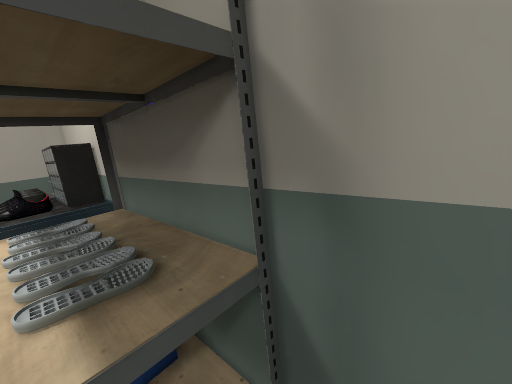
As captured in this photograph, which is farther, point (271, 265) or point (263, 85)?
point (271, 265)

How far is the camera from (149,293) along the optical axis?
41.6cm

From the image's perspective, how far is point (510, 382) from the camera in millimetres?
269

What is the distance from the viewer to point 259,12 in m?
0.38

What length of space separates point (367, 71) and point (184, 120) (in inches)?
17.42

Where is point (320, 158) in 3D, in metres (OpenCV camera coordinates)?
(0.101, -0.053, 0.365)

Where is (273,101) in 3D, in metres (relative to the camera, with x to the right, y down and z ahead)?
(0.030, -0.155, 0.400)

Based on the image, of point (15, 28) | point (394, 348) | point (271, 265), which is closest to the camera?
point (15, 28)

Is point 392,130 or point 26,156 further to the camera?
point 26,156

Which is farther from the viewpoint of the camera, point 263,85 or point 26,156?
point 26,156

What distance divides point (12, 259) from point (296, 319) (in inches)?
28.59

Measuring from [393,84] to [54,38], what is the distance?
18.10 inches

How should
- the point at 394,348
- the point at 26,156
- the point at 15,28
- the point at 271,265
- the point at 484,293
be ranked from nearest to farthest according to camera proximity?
the point at 484,293 < the point at 15,28 < the point at 394,348 < the point at 271,265 < the point at 26,156

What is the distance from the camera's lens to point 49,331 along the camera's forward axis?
349 millimetres

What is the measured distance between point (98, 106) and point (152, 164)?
10.94 inches

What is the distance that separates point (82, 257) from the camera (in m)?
0.57

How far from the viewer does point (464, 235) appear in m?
0.27

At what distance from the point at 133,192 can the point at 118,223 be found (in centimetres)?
15.4

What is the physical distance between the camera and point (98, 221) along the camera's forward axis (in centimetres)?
91.9

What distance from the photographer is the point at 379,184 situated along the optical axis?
31.5 centimetres

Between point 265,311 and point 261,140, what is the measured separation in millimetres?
355

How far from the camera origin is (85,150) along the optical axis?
3.884ft

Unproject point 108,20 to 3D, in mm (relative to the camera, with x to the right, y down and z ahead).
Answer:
(-162, -188, 255)
